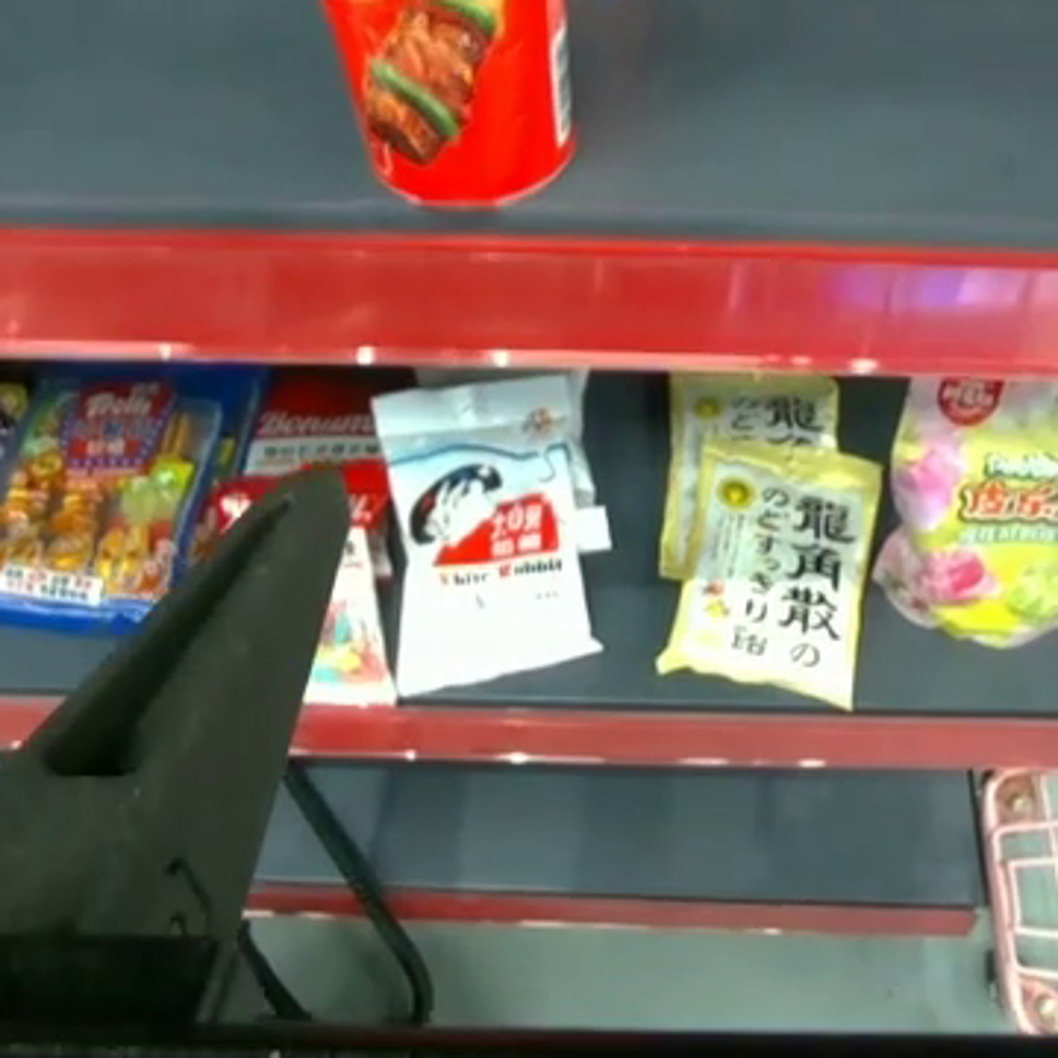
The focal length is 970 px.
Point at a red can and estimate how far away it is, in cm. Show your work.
Location: (451, 72)
Opposite edges: (354, 102), (568, 102)
Apparent size = 568 - 354 = 214 px
Actual size ≈ 6.0 cm
Depth = focal length * actual size / apparent size = 970 * 6.0 / 214 = 27.2 cm
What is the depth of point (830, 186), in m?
0.300
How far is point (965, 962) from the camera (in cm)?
107.4
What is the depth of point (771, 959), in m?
1.082
